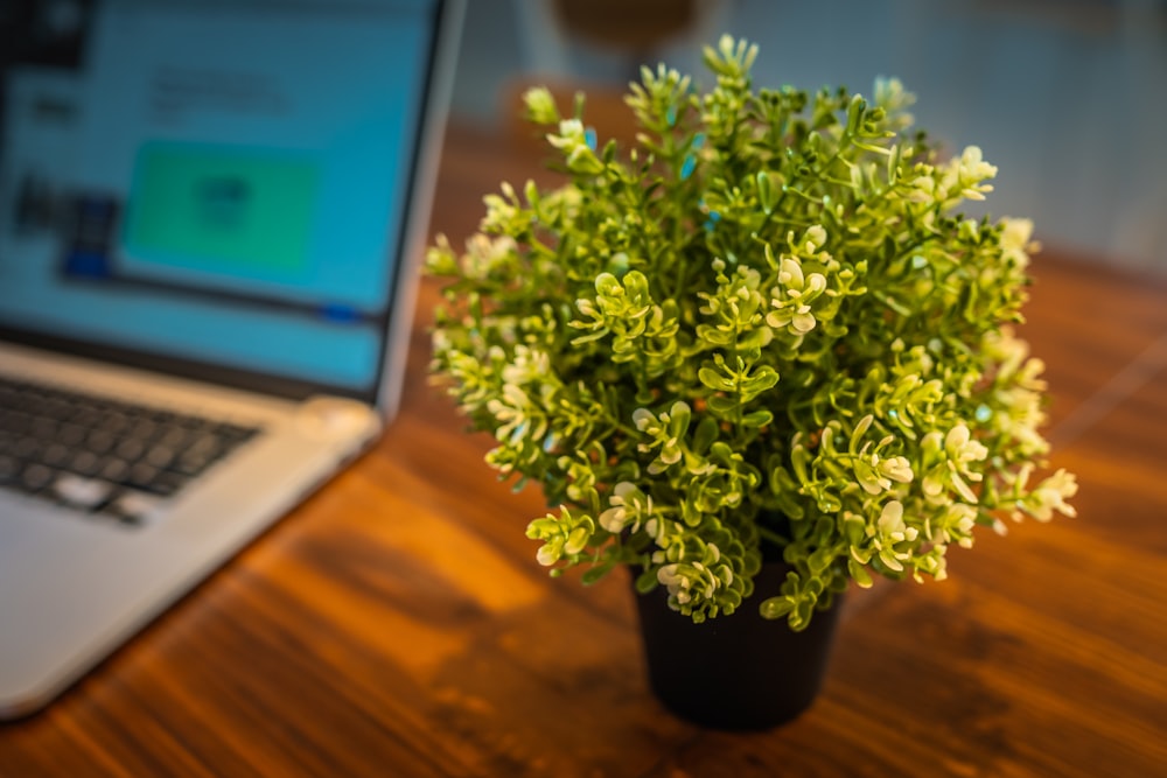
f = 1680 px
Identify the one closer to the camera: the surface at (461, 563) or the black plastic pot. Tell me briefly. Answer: The closer one is the black plastic pot.
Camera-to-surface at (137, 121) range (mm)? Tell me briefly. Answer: Around 885 millimeters.
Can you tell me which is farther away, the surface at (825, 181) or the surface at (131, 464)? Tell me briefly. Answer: The surface at (131, 464) lies farther out.
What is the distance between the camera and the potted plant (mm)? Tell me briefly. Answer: That's 525 millimeters.
